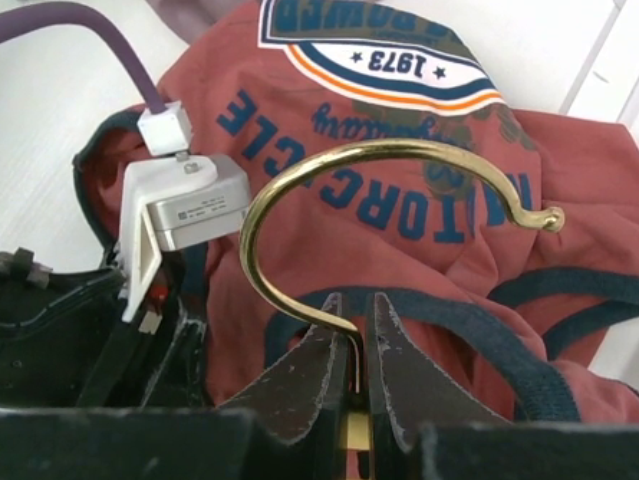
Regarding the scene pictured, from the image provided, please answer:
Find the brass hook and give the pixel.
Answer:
(389,147)

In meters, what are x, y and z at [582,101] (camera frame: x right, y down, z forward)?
(0.166, -0.088, 0.340)

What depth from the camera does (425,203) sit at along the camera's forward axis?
12.02 inches

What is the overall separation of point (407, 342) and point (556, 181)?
242 mm

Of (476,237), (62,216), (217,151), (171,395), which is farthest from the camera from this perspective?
(62,216)

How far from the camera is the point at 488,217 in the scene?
0.293 m

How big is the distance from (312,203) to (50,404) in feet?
0.510

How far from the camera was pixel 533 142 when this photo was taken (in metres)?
0.302

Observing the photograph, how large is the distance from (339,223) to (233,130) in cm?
9.1

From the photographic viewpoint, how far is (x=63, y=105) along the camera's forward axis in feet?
1.443

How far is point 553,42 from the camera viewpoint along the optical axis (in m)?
0.369

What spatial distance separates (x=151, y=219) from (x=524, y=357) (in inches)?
6.73

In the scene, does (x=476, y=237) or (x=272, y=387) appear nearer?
(x=272, y=387)

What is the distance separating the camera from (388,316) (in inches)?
4.89

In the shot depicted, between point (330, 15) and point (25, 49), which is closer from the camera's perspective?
point (330, 15)

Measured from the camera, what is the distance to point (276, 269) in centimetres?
31.8

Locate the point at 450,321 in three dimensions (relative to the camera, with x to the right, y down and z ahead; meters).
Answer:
(0.061, 0.038, 0.260)

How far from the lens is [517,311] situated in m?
0.316
